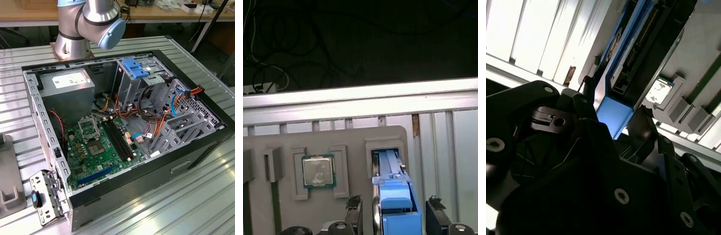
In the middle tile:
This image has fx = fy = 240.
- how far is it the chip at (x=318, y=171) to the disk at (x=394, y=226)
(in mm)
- 156 mm
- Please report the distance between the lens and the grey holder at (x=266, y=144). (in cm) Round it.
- 28 cm
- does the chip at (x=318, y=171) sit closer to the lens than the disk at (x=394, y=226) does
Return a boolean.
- false
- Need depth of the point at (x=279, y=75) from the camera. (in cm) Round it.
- 114 cm
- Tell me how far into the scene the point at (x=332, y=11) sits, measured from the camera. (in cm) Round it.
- 109 cm
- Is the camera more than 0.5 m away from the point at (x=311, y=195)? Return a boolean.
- false
